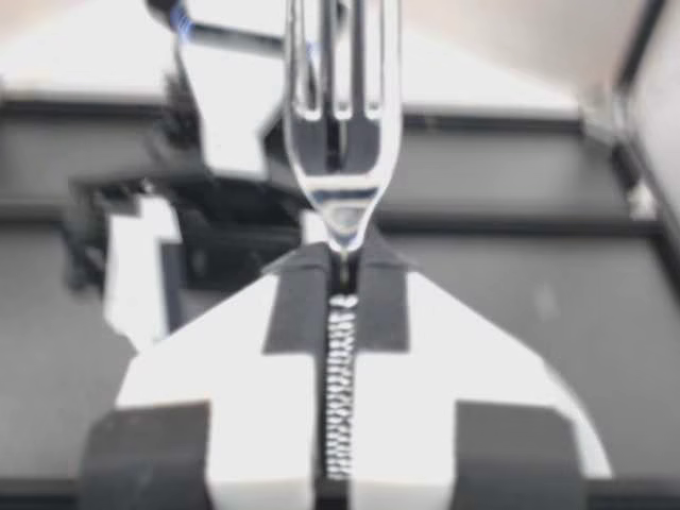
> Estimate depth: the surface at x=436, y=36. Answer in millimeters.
The camera is 854 millimeters from the surface at x=436, y=36.
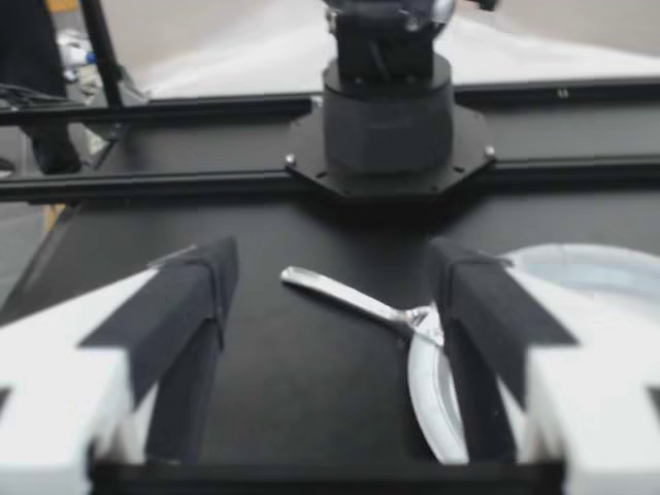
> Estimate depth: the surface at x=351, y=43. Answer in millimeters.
The camera is 553 millimeters from the surface at x=351, y=43.
